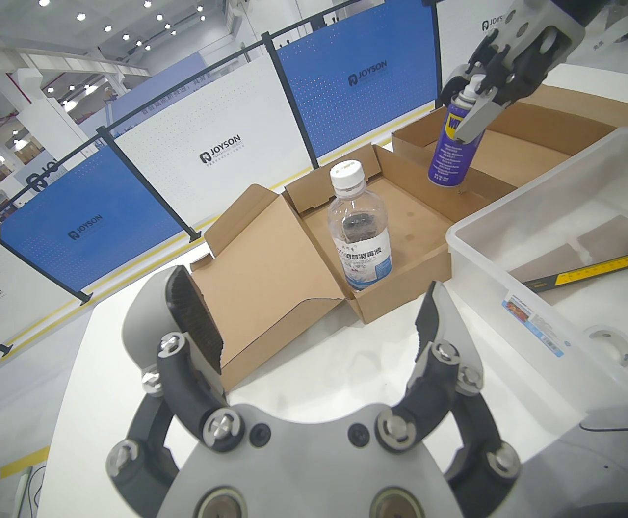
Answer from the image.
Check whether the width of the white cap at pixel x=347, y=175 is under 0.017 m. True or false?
false
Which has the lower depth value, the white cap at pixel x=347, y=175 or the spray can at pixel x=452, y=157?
the white cap
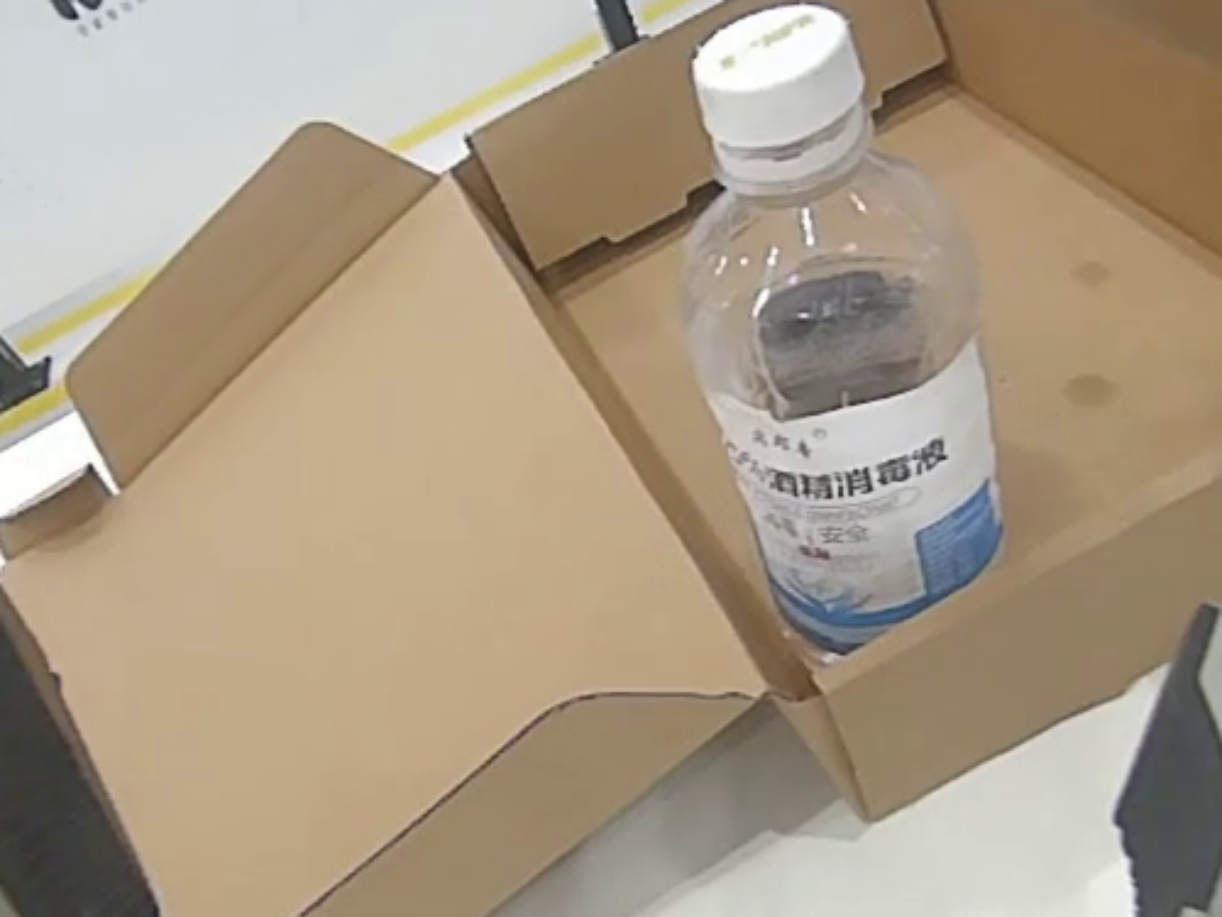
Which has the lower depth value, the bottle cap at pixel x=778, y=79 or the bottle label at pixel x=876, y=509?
the bottle cap
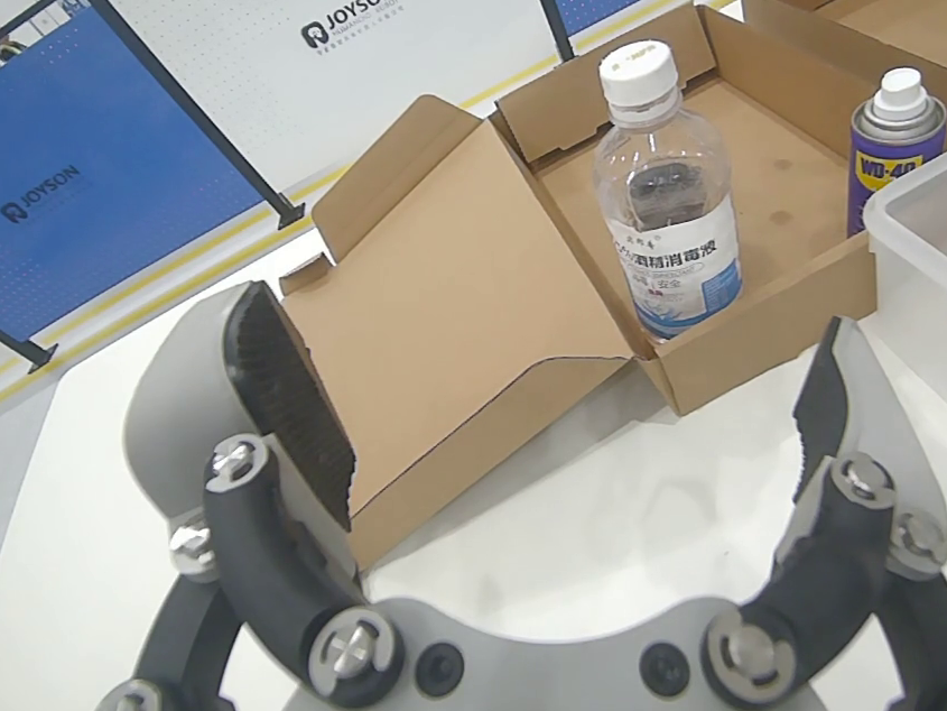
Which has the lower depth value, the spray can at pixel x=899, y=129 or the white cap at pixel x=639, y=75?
the white cap
